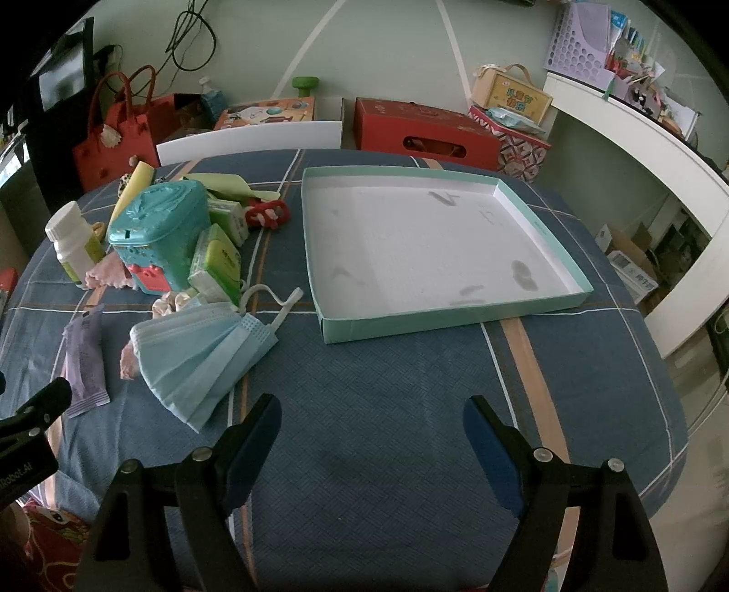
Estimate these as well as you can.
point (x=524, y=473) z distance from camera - 2.4 inches
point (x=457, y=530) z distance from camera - 5.3 inches
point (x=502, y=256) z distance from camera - 11.4 inches
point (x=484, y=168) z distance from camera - 22.1 inches
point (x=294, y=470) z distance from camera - 6.0 inches
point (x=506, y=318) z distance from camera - 9.4 inches
